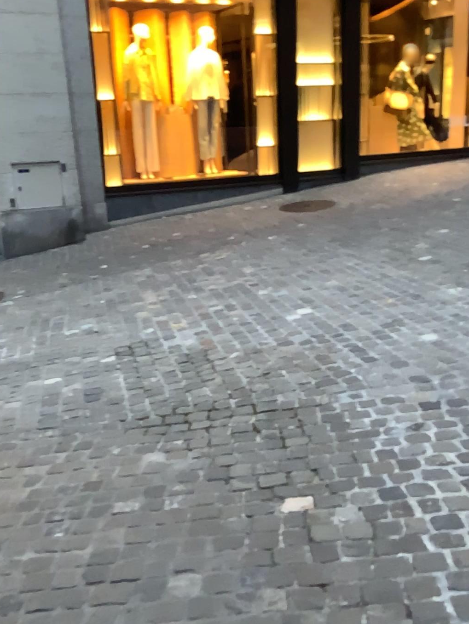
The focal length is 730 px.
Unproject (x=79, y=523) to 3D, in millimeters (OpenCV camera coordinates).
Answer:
(-537, 736, 2540)

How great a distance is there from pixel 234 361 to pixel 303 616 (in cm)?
230

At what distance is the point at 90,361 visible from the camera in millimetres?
4499

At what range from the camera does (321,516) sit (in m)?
2.39

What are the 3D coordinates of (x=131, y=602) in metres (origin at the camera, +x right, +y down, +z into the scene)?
(-0.29, 0.82, 2.04)

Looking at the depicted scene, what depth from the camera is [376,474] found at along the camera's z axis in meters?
2.63

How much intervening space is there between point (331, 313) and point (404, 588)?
293cm

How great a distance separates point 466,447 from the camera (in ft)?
8.95

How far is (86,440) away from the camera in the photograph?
3.31 metres

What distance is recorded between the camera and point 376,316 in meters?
4.58

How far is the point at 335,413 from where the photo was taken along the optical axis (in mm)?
3235

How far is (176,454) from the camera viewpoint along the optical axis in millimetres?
3033

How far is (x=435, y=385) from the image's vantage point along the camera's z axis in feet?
11.1

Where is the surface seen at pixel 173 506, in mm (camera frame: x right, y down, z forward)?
(-218, 691, 2589)
